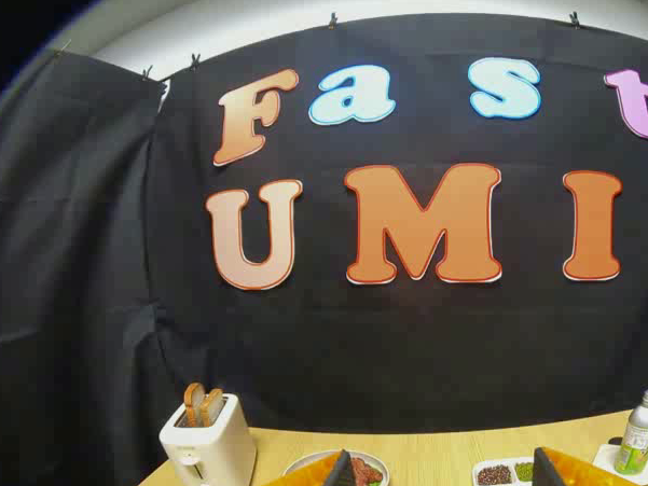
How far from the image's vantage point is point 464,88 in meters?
0.81

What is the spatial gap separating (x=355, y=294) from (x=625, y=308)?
2.294ft

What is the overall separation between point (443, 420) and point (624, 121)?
1085 mm

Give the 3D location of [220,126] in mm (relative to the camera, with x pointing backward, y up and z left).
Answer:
(-1034, 425, 352)

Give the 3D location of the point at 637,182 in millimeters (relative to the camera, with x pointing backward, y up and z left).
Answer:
(-649, 241, -779)

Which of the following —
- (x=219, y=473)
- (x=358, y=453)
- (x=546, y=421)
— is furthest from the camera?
(x=546, y=421)

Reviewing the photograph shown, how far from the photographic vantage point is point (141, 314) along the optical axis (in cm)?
102.6

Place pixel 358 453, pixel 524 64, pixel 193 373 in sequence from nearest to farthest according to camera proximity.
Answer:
pixel 358 453
pixel 524 64
pixel 193 373

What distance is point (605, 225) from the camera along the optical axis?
0.67 m

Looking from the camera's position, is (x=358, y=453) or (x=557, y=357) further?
(x=557, y=357)

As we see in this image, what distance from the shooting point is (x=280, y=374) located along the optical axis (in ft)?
2.97

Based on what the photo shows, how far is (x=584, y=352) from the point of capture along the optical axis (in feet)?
2.13

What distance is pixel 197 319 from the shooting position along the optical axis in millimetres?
1007

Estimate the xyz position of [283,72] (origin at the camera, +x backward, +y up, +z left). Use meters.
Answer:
(-0.987, 0.611, 0.178)

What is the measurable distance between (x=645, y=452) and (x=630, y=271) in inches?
21.52

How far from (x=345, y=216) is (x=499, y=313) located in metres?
0.46

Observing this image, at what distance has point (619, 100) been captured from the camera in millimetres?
676

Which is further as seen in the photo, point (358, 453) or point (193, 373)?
point (193, 373)

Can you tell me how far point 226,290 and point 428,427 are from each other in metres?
0.69

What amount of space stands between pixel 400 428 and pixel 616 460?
1.816 ft

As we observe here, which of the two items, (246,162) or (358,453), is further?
(246,162)

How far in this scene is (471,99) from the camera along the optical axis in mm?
803

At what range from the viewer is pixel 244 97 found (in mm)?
1020
